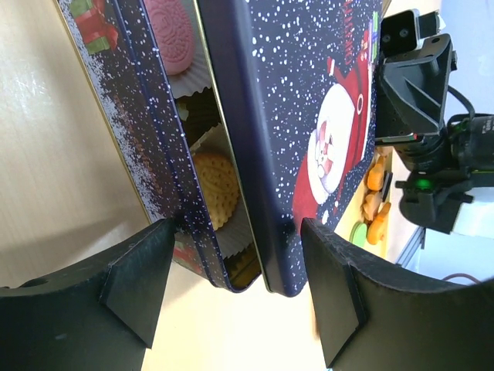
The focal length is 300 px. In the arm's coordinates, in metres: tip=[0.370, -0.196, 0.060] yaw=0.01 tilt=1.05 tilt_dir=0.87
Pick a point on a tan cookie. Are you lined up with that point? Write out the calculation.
Tan cookie: pixel (214, 170)
Where the gripper would land if it went straight down: (237, 222)
Error right in the picture ≈ 0.014 m (measured parallel to the ground, though from here the point appears left of the landing spot)
Error up in the picture ≈ 0.023 m
Picture right, in the arm's axes = (cos(yaw), sin(yaw)) = (cos(0.01), sin(0.01)) = (1.000, 0.010)
Picture up, in the arm's axes = (-sin(yaw), cos(yaw)) = (-0.010, 1.000)
Move = error right · picture right + error up · picture up = 0.014 · (1.000, 0.010) + 0.023 · (-0.010, 1.000) = (0.014, 0.023) m
Goal = tip + move = (0.370, -0.196) + (0.014, 0.023) = (0.384, -0.173) m
Length of the move = √(0.014² + 0.023²) = 0.027 m
Lined up (within 0.02 m)? 0.027 ≥ 0.02, so no
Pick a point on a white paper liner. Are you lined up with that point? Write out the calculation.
White paper liner: pixel (234, 236)
Where the gripper would land if it went straight down: (237, 222)
Error right in the picture ≈ 0.023 m
Error up in the picture ≈ -0.018 m
Picture right, in the arm's axes = (cos(yaw), sin(yaw)) = (cos(0.01), sin(0.01)) = (1.000, 0.010)
Picture up, in the arm's axes = (-sin(yaw), cos(yaw)) = (-0.010, 1.000)
Move = error right · picture right + error up · picture up = 0.023 · (1.000, 0.010) + (-0.018) · (-0.010, 1.000) = (0.023, -0.018) m
Goal = tip + move = (0.370, -0.196) + (0.023, -0.018) = (0.393, -0.214) m
Length of the move = √(0.023² + (-0.018)²) = 0.029 m
Lined up (within 0.02 m)? 0.029 ≥ 0.02, so no
